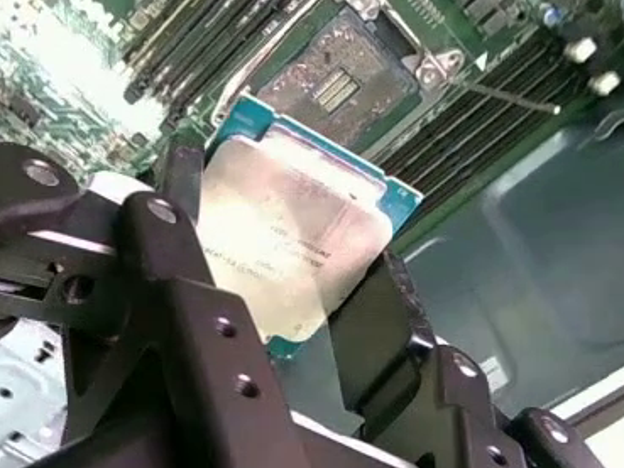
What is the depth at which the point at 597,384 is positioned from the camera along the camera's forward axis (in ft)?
0.73

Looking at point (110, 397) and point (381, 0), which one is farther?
point (381, 0)

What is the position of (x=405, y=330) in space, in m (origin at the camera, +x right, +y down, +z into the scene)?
(0.018, 0.020, 0.137)

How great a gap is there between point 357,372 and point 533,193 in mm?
211

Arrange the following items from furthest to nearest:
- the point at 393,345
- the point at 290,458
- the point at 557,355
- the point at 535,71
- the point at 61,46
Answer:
the point at 535,71
the point at 61,46
the point at 557,355
the point at 393,345
the point at 290,458

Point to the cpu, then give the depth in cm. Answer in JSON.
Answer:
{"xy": [288, 239], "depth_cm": 14.9}

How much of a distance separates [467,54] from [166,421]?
27.6 centimetres

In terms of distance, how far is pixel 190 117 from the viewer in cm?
31.9

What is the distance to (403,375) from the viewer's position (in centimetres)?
13.4

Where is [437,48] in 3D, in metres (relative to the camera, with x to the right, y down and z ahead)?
(0.055, -0.083, 0.315)

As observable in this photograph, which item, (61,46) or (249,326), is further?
(61,46)

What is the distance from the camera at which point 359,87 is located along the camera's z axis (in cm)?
31.8

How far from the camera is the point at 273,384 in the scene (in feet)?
0.28

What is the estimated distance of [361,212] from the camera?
0.15m

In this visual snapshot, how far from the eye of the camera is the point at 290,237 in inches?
5.87

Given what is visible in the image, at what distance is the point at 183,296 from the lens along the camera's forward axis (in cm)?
8.9

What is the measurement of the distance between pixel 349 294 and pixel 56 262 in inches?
3.06
